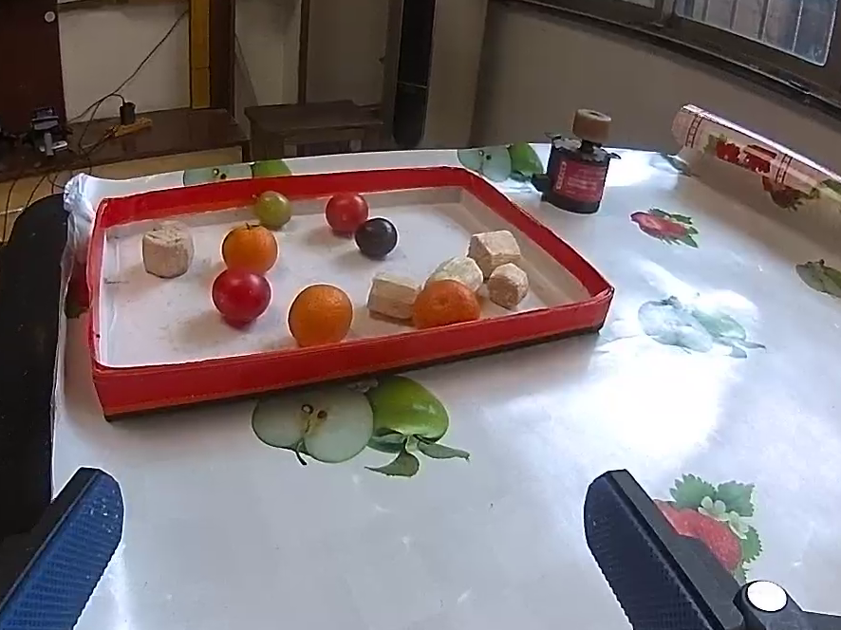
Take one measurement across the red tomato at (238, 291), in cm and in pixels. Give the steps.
Real size: about 3.2 cm
Edge pixels: (220, 273), (260, 313)
Size in pixels = sqrt((260 - 220)^2 + (313 - 273)^2) = 57 px
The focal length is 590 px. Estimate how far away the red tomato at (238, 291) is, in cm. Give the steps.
Distance = focal length * real size / size in pixels = 590 * 3.2 / 57 = 33.1 cm
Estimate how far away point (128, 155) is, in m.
1.757
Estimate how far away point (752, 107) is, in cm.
120.3
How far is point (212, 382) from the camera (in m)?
0.260
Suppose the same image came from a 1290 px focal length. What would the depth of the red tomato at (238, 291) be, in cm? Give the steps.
Distance = focal length * real size / size in pixels = 1290 * 3.2 / 57 = 72.4 cm
